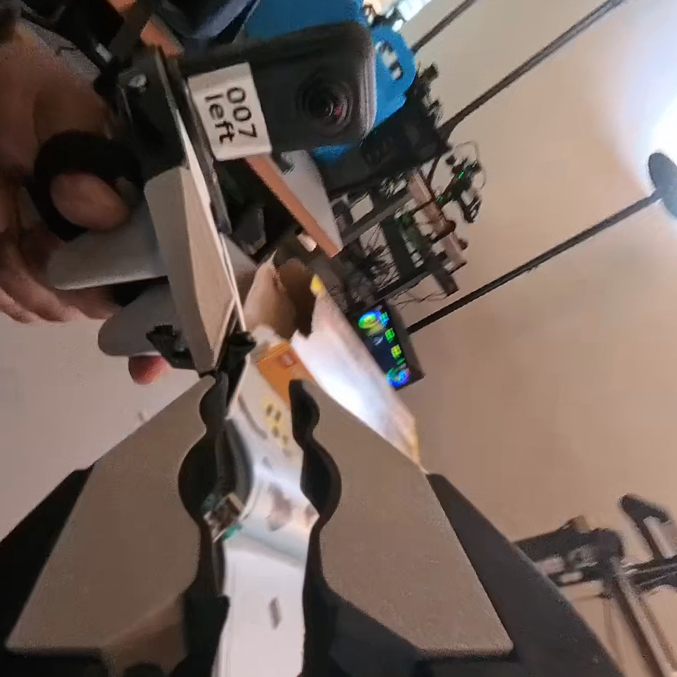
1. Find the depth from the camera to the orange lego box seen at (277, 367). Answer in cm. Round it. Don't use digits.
forty-six centimetres
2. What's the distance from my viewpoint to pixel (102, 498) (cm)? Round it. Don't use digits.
eight centimetres
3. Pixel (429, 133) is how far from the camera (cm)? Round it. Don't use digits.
one hundred forty-six centimetres
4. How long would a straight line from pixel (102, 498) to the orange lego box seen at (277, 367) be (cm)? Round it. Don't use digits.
thirty-eight centimetres
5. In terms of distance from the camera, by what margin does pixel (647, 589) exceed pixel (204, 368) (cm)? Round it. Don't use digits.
one hundred forty-two centimetres
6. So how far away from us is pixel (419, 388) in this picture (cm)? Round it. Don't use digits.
three hundred thirty-three centimetres
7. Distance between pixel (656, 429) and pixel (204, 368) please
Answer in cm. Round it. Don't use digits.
two hundred ninety-one centimetres
